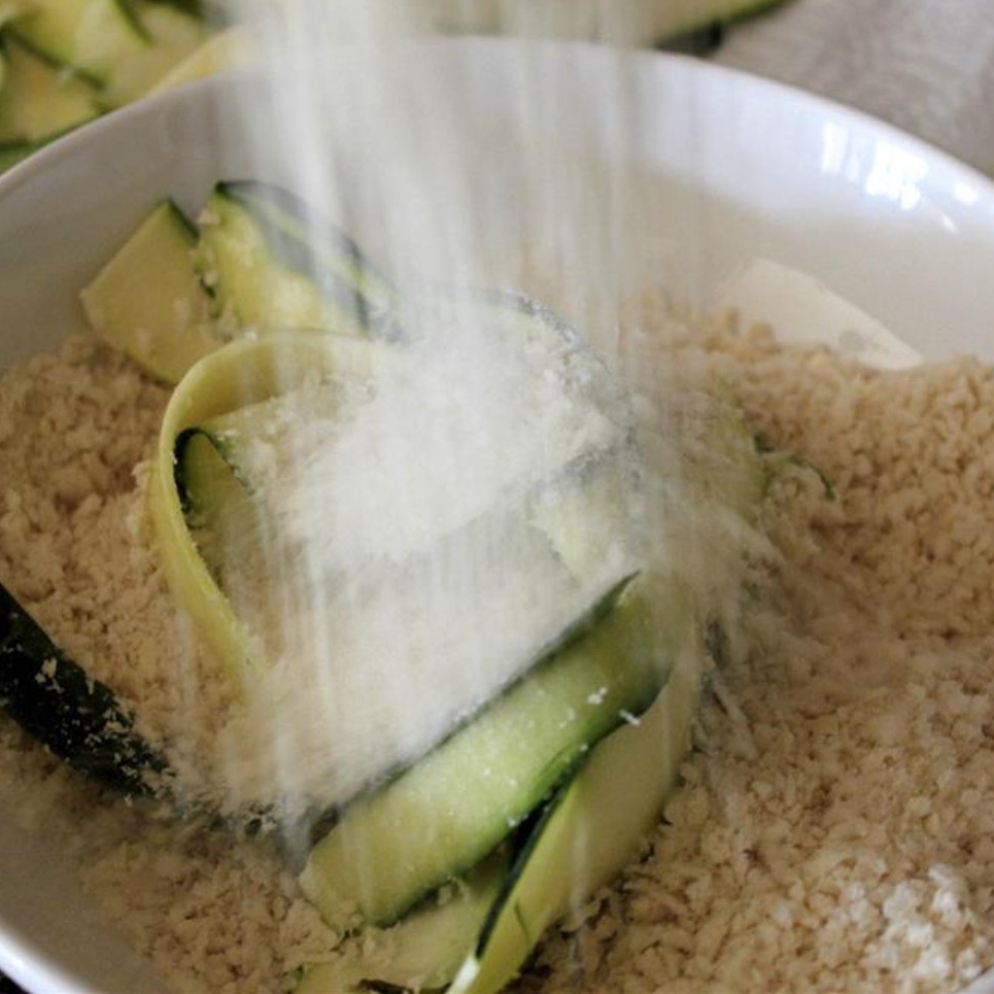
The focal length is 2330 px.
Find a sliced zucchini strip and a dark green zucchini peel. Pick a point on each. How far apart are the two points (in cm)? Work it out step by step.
Sliced zucchini strip: pixel (488, 767), depth ~ 35.1 cm
Dark green zucchini peel: pixel (34, 677), depth ~ 37.3 cm
Gap across the image ~ 7.4 cm
Depth gap = 37.3 - 35.1 = 2.2 cm
Total distance = sqrt(gap across the image**2 + depth gap**2) = sqrt(7.4**2 + 2.2**2) = 7.7 cm
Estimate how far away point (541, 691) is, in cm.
35.2
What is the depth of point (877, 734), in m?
0.373
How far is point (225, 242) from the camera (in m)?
0.445
